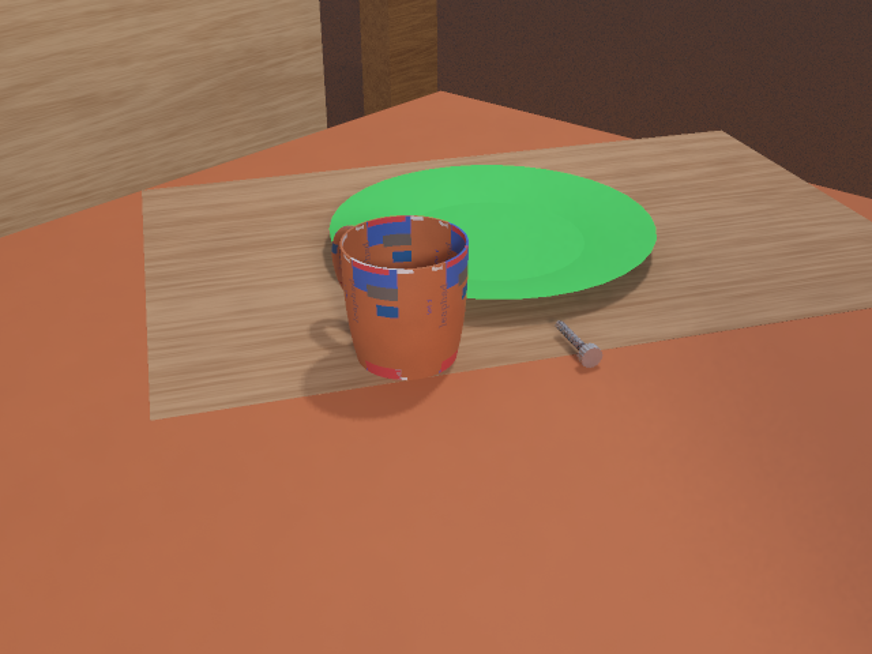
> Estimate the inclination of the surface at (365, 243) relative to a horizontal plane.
89 degrees.
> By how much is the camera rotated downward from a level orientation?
30 degrees.
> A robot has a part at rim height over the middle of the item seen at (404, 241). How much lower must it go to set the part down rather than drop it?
6.9 cm.
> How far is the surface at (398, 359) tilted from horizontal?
81 degrees.
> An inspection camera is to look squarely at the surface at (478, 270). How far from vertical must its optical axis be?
0 degrees.
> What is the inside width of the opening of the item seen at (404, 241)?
7.3 cm.
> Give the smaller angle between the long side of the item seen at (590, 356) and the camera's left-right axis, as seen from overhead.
69 degrees.
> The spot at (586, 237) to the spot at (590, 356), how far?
18.0 cm.
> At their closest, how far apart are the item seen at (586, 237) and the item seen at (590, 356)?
2.1 cm.
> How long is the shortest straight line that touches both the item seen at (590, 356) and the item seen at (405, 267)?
6.4 cm.
